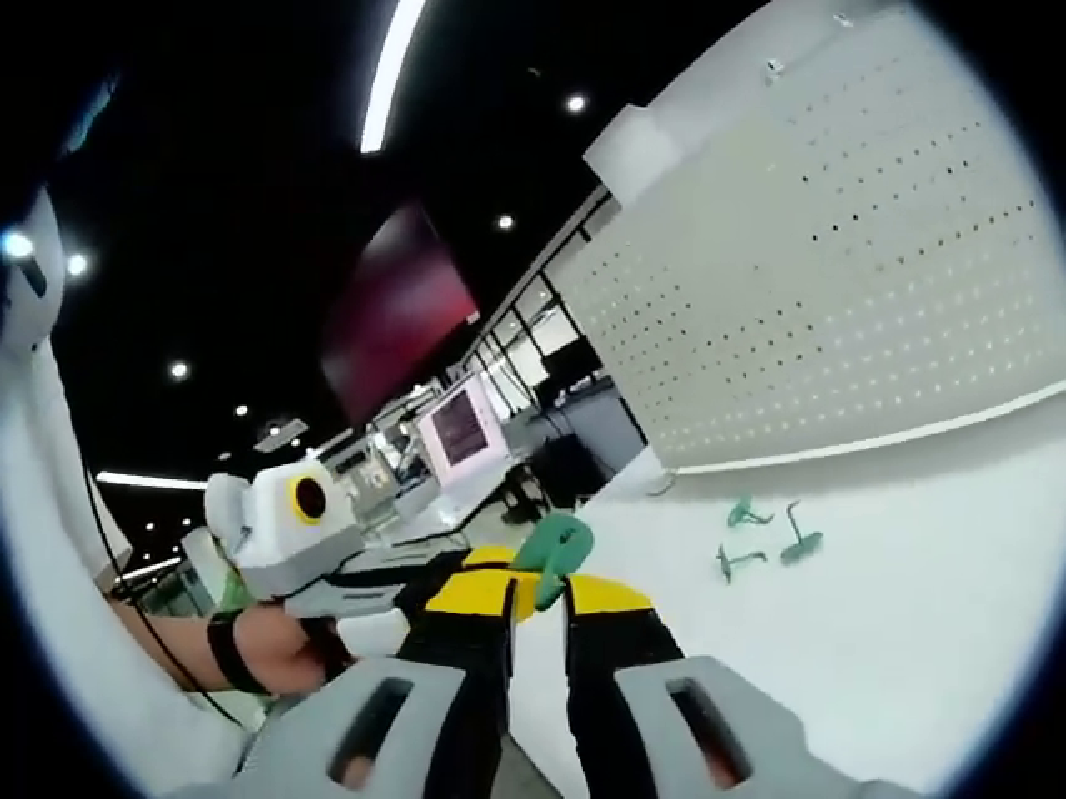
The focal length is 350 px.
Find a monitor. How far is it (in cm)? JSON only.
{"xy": [460, 431], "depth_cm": 90.6}
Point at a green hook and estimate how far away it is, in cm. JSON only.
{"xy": [808, 545], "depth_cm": 22.6}
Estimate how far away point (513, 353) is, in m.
5.798
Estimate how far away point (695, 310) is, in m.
0.377
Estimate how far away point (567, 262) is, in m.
4.237
